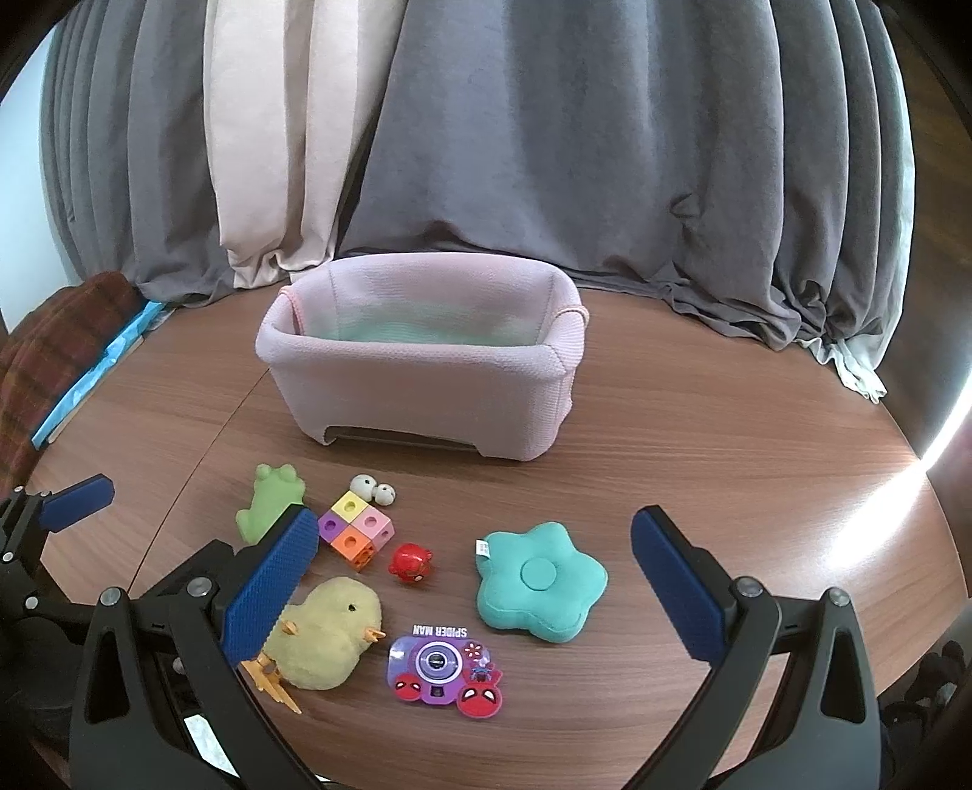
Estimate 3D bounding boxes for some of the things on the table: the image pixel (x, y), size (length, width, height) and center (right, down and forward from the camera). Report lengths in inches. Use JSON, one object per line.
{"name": "small red toy", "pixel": [410, 563], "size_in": [0.8, 0.8, 1.3], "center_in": [-1.7, 4.1, 7.9]}
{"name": "colorful toy block", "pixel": [353, 545], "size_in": [0.8, 0.8, 0.8], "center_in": [-3.3, 3.9, 8.5]}
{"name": "colorful toy block", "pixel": [372, 522], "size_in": [0.8, 0.7, 0.7], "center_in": [-2.8, 3.5, 9.0]}

